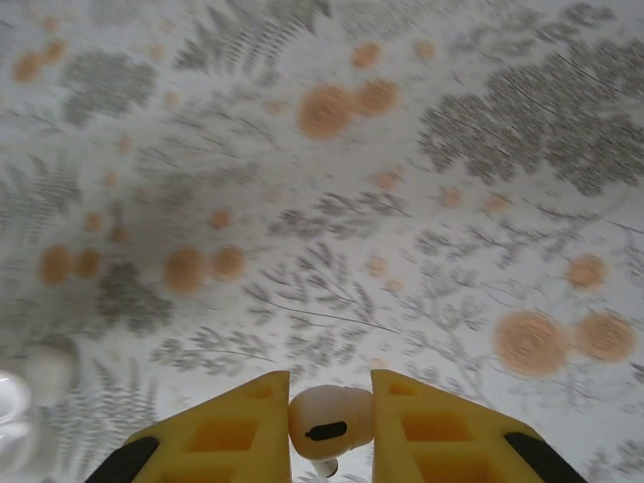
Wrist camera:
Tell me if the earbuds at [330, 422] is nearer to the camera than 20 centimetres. yes
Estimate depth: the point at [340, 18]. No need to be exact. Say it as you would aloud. thirty-two centimetres
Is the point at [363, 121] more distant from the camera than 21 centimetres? yes
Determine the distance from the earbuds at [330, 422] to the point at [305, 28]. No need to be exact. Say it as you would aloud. thirty-three centimetres
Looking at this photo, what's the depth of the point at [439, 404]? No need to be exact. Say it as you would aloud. seven centimetres
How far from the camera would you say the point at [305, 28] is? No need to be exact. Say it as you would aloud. thirty-three centimetres
